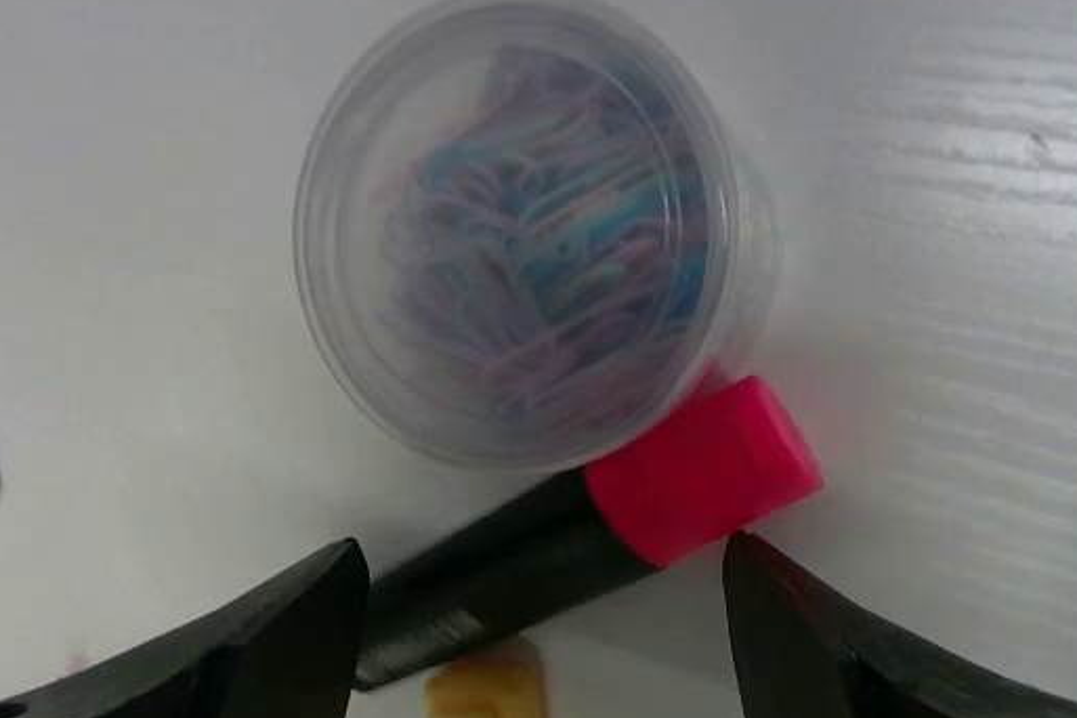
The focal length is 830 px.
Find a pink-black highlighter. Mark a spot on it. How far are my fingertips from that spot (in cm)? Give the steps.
Where the fingertips would meet: at (543, 556), depth ≈ 14.9 cm
Pink-black highlighter: at (725, 462), depth ≈ 13.1 cm
Ahead = object depth - fingertip depth = 13.1 - 14.9 = -1.8 cm
Right of the fingertips ≈ 2.9 cm
Down from the fingertips ≈ -1.7 cm
Total distance = √(ahead² + right² + down²) = √((-1.8)² + 2.9² + (-1.7)²) = 3.8 cm
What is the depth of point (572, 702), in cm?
16.8
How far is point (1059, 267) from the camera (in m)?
0.130
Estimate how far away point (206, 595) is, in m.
0.192
